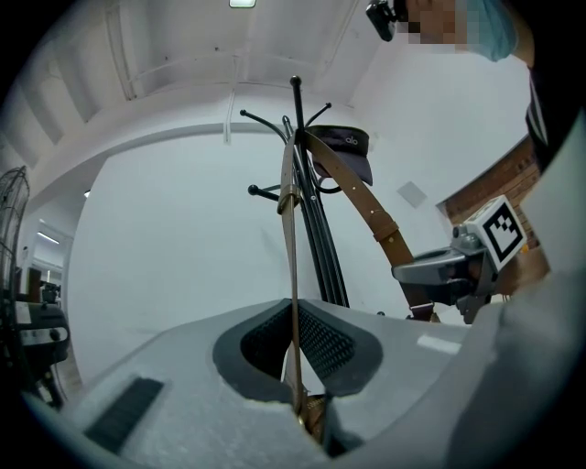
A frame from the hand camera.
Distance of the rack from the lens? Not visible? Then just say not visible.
Around 28.2 cm.

